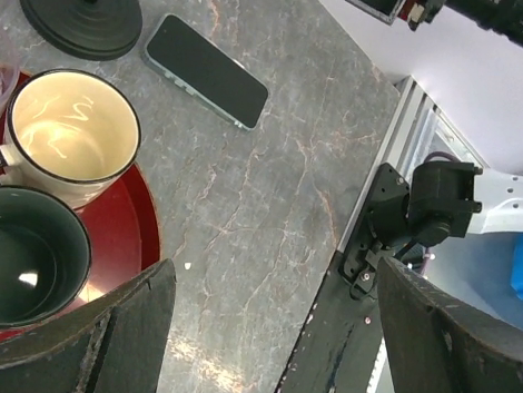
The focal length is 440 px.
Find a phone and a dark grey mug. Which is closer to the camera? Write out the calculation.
Phone: at (178, 52), depth ≈ 47.7 cm
Dark grey mug: at (5, 253), depth ≈ 32.8 cm
Depths: 32.8 < 47.7
Answer: dark grey mug
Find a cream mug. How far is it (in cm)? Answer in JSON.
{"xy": [71, 130], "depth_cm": 37.0}
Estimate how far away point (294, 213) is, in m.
0.527
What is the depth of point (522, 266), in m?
0.770
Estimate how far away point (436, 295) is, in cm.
10.5
